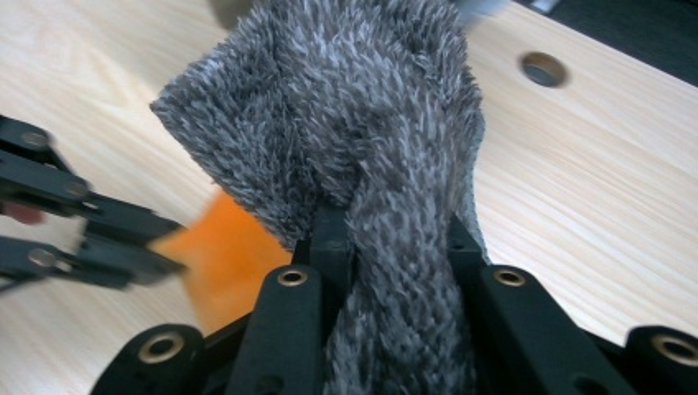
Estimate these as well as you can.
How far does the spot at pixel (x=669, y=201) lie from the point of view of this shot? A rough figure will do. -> around 28 cm
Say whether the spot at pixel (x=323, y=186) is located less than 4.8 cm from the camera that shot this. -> nope
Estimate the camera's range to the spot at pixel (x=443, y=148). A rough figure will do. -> around 8 cm
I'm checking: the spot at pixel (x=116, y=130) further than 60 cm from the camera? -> nope
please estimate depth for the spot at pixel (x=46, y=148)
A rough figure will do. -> around 14 cm
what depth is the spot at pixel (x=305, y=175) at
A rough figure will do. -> around 9 cm
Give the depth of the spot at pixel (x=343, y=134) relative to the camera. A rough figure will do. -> around 9 cm
